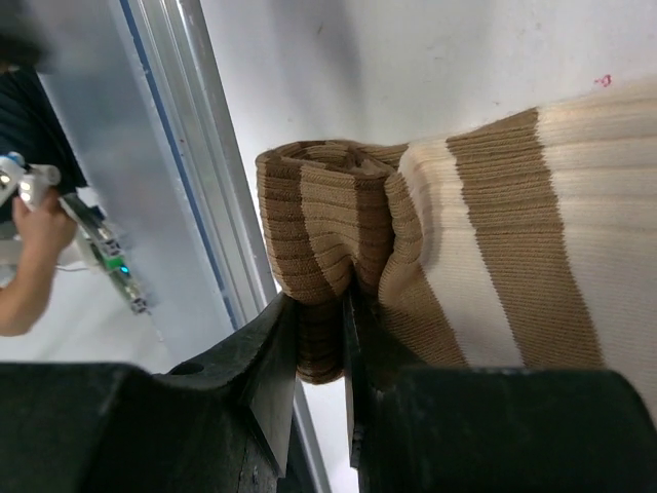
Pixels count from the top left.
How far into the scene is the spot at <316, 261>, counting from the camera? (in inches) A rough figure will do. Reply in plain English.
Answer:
The spot at <316, 261> has a depth from the camera of 5 inches.
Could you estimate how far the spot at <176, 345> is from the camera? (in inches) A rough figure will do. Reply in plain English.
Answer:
Measured from the camera, the spot at <176, 345> is 26 inches away.
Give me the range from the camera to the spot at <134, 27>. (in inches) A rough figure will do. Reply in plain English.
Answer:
The spot at <134, 27> has a depth from the camera of 9 inches.
